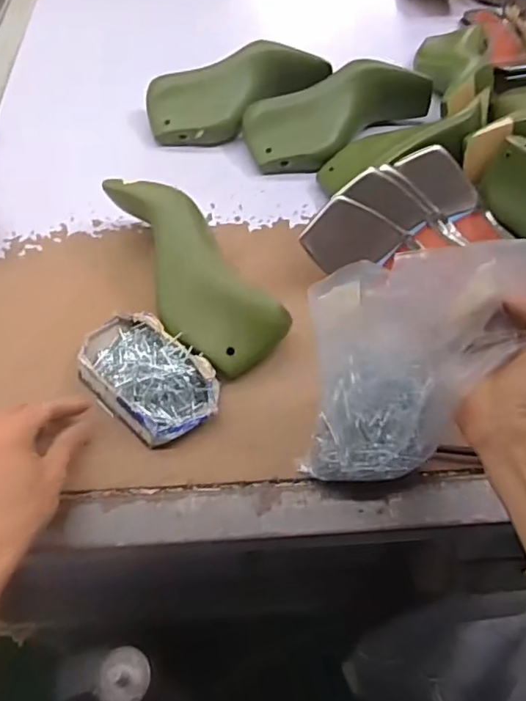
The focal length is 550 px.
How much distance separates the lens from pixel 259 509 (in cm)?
43.6

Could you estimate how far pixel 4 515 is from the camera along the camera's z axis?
1.207 feet

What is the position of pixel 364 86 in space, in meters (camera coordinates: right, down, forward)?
(0.118, -0.308, 0.625)

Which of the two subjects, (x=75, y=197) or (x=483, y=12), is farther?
(x=483, y=12)

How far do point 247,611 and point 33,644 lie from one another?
296 mm

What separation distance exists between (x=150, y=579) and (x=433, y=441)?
1.917 ft

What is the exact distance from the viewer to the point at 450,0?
879 millimetres

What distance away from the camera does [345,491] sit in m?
0.447

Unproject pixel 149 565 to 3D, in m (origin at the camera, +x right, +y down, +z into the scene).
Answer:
(-0.169, 0.316, 0.847)

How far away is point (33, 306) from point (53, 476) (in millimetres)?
218

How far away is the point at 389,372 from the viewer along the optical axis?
391 mm

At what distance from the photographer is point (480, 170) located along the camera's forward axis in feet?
1.956

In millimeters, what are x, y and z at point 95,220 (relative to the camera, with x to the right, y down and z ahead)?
(-187, -146, 605)

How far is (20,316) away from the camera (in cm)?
54.9

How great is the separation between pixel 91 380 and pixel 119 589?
478 mm

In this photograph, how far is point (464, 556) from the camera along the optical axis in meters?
0.740

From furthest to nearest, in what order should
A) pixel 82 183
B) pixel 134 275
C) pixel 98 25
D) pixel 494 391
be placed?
pixel 98 25, pixel 82 183, pixel 134 275, pixel 494 391

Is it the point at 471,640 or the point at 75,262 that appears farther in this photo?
the point at 75,262

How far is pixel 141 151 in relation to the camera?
66.2 cm

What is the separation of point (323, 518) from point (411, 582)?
0.422 m

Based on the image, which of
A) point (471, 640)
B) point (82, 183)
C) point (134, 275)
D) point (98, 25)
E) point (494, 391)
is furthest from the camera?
point (98, 25)

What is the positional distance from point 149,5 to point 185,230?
2.583 feet
